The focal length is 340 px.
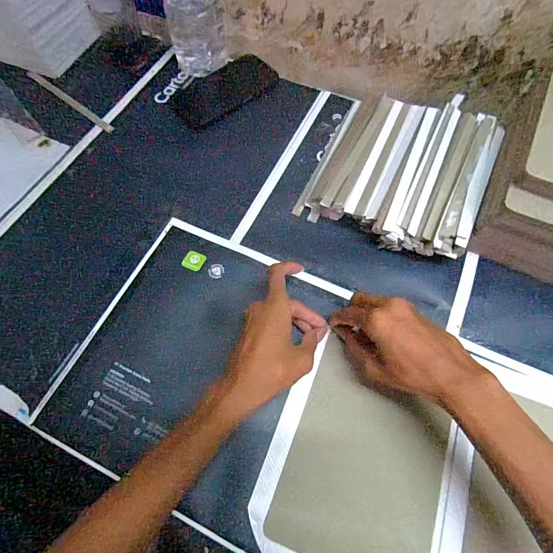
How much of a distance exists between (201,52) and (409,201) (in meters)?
0.420

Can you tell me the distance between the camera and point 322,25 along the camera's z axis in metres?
0.553

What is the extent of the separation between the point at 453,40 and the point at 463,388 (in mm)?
498

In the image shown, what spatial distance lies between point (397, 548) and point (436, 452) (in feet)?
0.301

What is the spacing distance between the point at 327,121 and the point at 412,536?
1.746 ft

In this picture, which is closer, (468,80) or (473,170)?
(473,170)

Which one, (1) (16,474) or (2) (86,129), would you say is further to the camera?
(2) (86,129)

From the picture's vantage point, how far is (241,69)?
0.582 m

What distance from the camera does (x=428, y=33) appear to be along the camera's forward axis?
504 millimetres

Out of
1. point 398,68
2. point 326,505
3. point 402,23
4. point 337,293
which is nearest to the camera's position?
point 326,505

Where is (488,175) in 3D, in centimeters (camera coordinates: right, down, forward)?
(26.9, -12.8, 43.7)

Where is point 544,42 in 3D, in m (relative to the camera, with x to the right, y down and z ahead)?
(0.362, -0.316, 0.465)

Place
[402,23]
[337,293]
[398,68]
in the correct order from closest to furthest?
[337,293] → [402,23] → [398,68]

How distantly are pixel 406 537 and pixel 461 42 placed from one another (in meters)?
0.625

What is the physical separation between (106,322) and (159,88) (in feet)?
1.292

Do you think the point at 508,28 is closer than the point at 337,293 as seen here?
No

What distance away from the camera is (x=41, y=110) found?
543 mm

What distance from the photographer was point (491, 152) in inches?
17.85

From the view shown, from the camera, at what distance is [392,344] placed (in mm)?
301

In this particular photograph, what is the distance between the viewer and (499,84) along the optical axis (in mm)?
524

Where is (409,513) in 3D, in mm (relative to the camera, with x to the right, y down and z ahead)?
(125, 224, 325)

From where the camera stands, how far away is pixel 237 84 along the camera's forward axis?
22.83 inches

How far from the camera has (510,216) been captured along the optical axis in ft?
1.351
